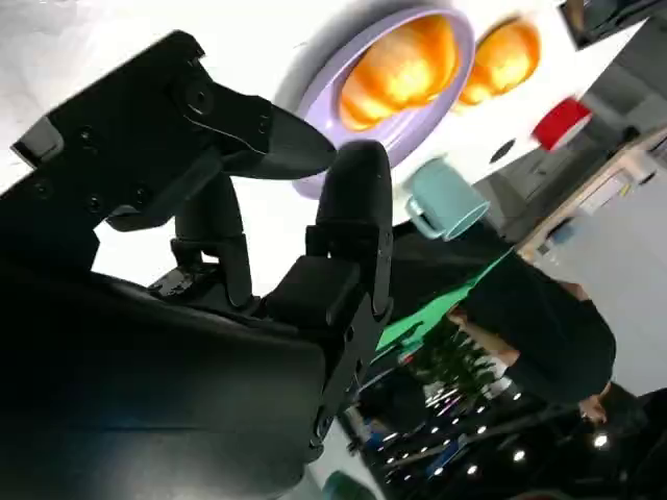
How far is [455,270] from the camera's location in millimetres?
1104

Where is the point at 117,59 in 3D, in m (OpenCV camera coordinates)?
(-0.109, -0.098, 0.202)

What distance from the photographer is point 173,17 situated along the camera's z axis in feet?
0.665

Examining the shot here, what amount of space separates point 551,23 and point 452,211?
0.234m

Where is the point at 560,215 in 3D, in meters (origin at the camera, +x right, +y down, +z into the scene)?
(1.058, -0.185, 1.900)

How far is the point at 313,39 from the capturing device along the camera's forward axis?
265 mm

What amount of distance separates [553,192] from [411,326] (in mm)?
1203

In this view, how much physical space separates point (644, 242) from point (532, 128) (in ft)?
5.173

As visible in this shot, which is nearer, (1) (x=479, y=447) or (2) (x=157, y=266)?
(2) (x=157, y=266)

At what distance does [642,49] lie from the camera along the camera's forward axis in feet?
5.024

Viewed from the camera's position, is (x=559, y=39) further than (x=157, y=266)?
Yes

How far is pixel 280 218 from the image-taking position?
441 millimetres

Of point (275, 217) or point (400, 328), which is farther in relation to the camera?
point (400, 328)

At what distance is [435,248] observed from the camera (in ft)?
3.645

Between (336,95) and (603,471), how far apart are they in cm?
504.2

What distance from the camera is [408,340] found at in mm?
1341

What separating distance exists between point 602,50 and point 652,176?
1460 mm

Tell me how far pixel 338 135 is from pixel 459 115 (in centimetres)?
20.4

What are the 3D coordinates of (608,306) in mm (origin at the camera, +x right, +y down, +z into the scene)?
(1429, 274, 2110)

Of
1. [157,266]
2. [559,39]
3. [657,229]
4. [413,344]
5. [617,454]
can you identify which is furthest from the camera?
[617,454]

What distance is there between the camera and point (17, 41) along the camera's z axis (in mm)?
173

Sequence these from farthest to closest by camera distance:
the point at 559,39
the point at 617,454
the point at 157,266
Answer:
the point at 617,454 → the point at 559,39 → the point at 157,266

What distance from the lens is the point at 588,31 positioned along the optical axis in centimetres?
49.0
